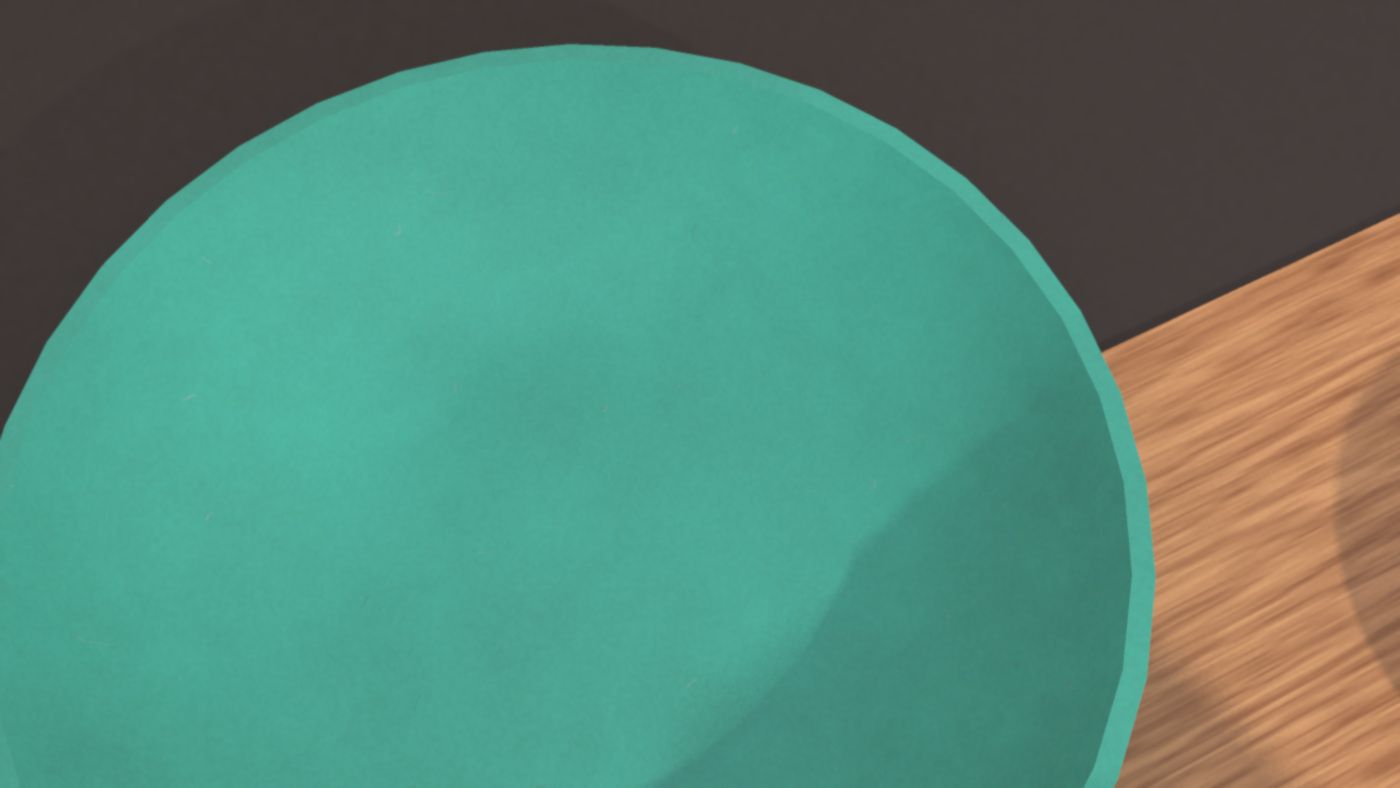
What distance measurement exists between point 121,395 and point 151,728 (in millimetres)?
47

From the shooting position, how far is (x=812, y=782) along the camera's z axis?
7.61 inches

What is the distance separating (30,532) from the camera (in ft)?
0.610

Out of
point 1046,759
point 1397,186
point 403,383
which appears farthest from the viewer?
point 1397,186

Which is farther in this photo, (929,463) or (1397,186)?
(1397,186)

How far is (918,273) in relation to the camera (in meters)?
0.213

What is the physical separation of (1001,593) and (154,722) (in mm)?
115

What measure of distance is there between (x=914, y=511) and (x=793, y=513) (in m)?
0.018

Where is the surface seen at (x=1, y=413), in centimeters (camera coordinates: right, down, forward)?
(-11.2, 0.3, 22.7)

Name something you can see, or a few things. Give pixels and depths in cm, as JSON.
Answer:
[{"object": "bowl", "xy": [573, 460], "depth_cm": 21.7}]

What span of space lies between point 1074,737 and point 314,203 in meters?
0.134

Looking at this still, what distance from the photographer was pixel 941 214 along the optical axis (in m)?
0.208

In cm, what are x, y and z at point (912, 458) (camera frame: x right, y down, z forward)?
(3.2, 1.0, 21.1)

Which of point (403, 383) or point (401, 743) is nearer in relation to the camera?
point (401, 743)

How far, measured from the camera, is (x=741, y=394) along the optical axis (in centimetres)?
22.2

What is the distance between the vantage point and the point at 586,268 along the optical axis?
0.228 metres

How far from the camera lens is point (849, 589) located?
0.208 metres

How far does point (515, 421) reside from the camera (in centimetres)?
22.0
